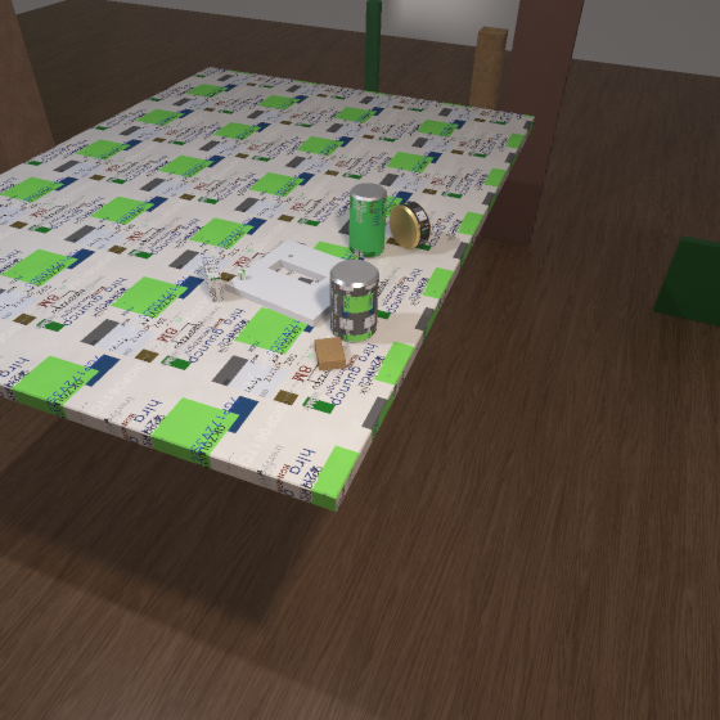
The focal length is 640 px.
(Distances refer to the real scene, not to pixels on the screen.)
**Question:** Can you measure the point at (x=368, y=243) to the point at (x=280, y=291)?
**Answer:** approx. 8in

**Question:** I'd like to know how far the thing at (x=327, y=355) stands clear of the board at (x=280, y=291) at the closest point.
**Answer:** approx. 2in

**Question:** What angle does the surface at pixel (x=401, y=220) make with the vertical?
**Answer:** approx. 0 deg

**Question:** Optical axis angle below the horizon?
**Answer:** approx. 41 deg

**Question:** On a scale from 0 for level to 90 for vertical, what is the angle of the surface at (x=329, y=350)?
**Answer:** approx. 0 deg

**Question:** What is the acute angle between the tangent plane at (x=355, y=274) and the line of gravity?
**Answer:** approx. 90 deg

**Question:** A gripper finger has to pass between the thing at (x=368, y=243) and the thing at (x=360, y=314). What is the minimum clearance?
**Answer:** approx. 7in

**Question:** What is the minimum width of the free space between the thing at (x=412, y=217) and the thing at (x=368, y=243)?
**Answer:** approx. 1in

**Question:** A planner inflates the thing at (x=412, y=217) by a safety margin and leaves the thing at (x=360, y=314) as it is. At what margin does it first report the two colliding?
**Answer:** approx. 8in

